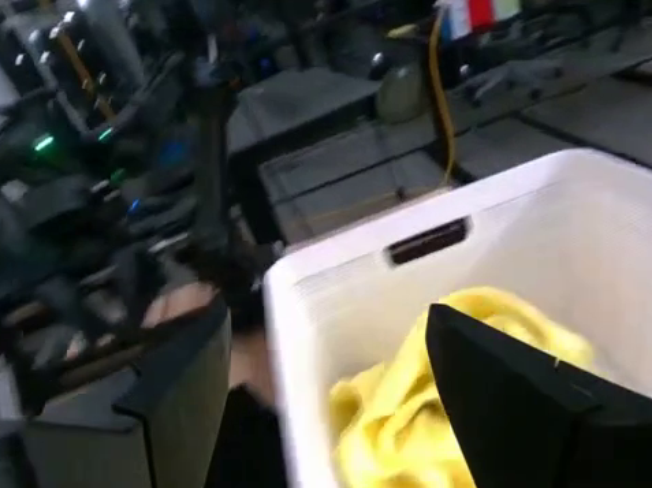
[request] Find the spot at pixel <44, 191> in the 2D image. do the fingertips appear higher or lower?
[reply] lower
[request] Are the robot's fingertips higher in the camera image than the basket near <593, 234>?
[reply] no
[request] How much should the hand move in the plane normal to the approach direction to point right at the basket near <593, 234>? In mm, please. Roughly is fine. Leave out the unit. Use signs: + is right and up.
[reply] (+257, -73)
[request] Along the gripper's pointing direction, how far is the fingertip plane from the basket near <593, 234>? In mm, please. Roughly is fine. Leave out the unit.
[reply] 276
